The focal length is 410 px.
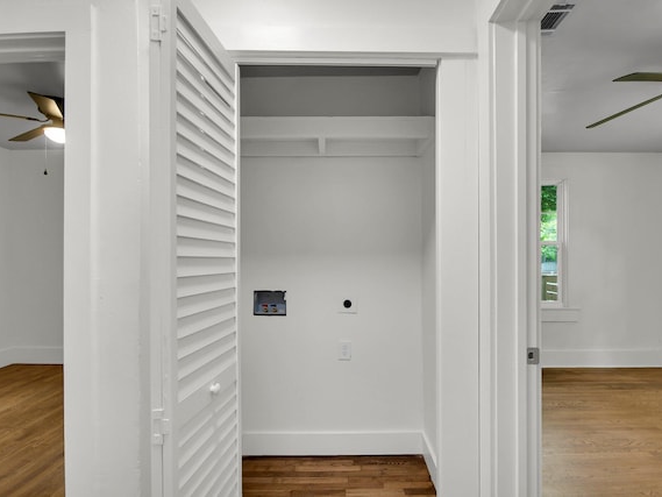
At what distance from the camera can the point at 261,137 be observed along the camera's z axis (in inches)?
89.4

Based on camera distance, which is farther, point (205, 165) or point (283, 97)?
point (283, 97)

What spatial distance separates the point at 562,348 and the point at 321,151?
384cm

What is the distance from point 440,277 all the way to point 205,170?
92cm

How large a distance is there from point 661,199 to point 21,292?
6.63 meters

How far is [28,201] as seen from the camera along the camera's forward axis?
10.5 feet

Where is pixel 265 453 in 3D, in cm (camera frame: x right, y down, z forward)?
(-40, 125, 251)

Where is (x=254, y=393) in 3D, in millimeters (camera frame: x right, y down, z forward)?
(-473, 900, 2534)

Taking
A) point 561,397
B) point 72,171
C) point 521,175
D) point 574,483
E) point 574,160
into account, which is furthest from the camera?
point 574,160

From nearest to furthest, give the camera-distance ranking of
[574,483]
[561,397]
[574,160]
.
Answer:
[574,483] < [561,397] < [574,160]

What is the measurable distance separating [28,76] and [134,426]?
2.45 m

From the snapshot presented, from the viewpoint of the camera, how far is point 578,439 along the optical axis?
2.76m

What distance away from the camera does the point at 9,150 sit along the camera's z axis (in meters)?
3.35

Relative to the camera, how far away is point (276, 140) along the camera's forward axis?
7.61 ft

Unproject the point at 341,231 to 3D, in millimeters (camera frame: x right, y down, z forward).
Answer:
(67, -109, 2538)

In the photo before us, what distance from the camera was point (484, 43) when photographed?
1438mm

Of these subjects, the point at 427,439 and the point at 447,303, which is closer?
the point at 447,303

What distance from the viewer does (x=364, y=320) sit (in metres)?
2.53

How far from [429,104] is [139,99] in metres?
1.69

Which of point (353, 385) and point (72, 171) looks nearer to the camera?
point (72, 171)

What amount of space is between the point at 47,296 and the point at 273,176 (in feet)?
9.27

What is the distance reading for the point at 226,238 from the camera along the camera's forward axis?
4.77ft

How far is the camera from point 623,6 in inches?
71.9
